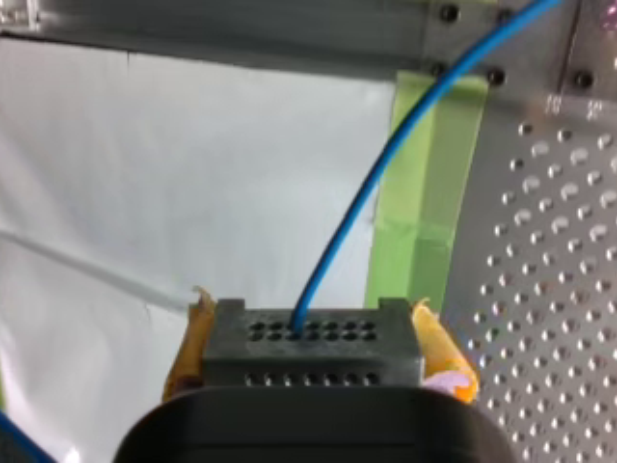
**Question:** Distance of the surface at column 311, row 234 relative to the surface at column 427, row 203?
**Answer:** 8.2 cm.

**Question:** Quick one: depth of the surface at column 427, row 203?
**Answer:** 35.2 cm.

**Question:** Tell me which of the surface at column 477, row 217 and the surface at column 95, row 257 is more distant from the lens.
**Answer:** The surface at column 95, row 257.

**Question:** How far away from the viewer does the surface at column 490, row 184 sit?
**Answer:** 33.4 cm.

**Question:** Tell me the distance from the viewpoint to the surface at column 311, row 234.
**Answer:** 39.1 cm.

**Question:** Quick one: depth of the surface at column 429, row 62?
**Answer:** 32.6 cm.

